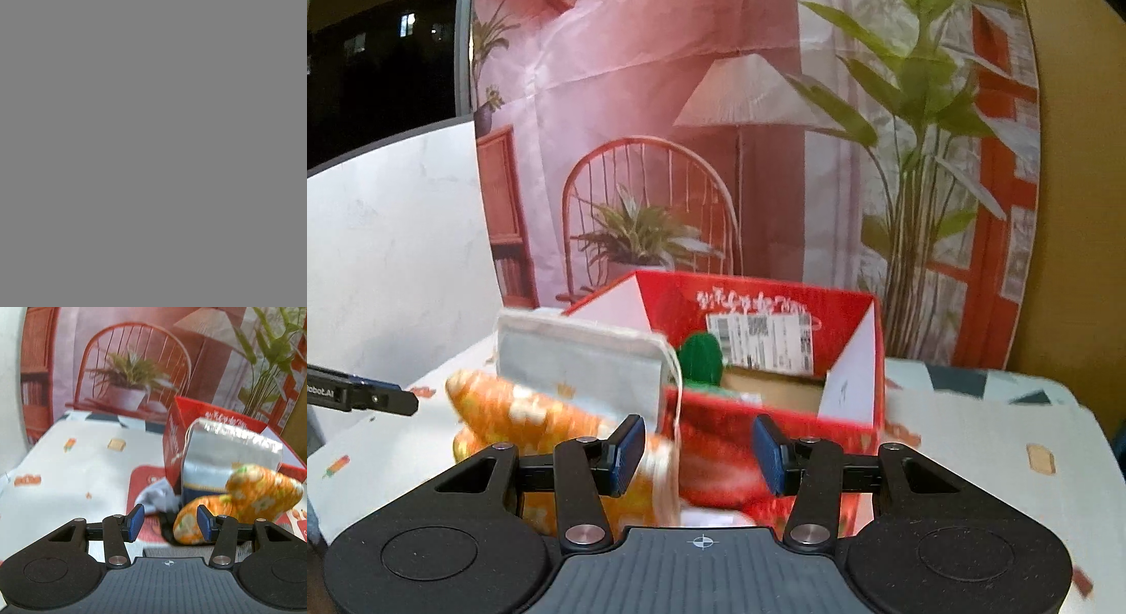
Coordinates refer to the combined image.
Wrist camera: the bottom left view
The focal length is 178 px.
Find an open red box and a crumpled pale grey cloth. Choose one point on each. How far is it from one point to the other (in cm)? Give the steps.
Open red box: at (220, 413), depth: about 42.6 cm
Crumpled pale grey cloth: at (159, 498), depth: about 24.1 cm
Offset in the image plane: about 22.9 cm
Depth offset = 42.6 - 24.1 = 18.5 cm
Straight-line distance = sqrt(offset in the image plane^2 + depth offset^2) = sqrt(22.9^2 + 18.5^2) = 29.4 cm
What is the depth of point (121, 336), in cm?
45.2
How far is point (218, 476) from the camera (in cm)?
23.0
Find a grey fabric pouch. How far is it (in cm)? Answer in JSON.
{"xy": [229, 458], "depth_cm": 23.1}
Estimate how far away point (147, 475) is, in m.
0.338
